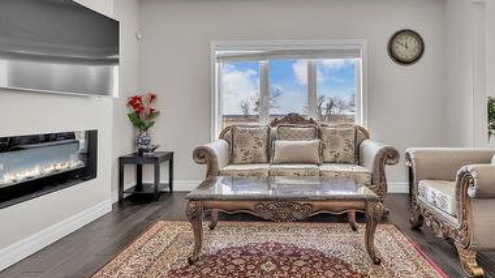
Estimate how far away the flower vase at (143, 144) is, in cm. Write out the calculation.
Endpoints: (142, 130), (142, 155)
Real size ≈ 30.4 cm
Size in the image = 155 − 130 = 25 px
Focal length ≈ 330 px
Depth = focal length × real size / size in the image = 330 × 30.4 / 25 = 401.3 cm
